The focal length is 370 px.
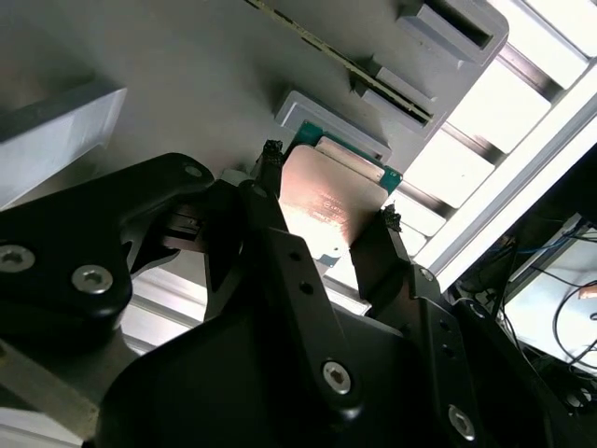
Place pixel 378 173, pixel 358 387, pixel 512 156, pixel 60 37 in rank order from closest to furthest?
pixel 358 387, pixel 378 173, pixel 60 37, pixel 512 156

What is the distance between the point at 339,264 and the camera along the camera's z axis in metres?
0.236

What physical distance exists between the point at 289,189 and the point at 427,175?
0.331ft

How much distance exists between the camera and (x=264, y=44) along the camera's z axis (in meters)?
0.166

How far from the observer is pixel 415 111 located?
0.157 meters

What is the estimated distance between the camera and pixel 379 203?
145 mm

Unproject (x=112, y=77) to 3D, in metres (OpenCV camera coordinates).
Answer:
(-0.087, -0.068, 0.172)

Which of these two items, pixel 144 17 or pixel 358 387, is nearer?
pixel 358 387

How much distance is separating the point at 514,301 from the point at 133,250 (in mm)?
1370

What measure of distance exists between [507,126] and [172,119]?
17.3 cm

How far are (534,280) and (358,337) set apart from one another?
1.314 metres

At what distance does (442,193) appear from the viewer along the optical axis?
21.2cm

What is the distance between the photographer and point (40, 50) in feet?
0.545

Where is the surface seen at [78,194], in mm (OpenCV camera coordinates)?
(-47, -6, 80)

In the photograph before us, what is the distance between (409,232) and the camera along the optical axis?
226mm

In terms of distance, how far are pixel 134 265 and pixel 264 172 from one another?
51 mm

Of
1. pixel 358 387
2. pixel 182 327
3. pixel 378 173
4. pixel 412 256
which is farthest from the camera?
pixel 182 327

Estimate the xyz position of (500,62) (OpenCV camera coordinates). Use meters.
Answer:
(0.098, -0.077, 0.176)

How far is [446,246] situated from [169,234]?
183mm

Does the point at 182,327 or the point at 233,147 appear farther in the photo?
the point at 182,327

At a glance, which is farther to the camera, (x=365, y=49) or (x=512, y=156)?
(x=512, y=156)

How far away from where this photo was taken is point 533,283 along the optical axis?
1163mm

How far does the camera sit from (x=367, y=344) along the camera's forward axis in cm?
8.1
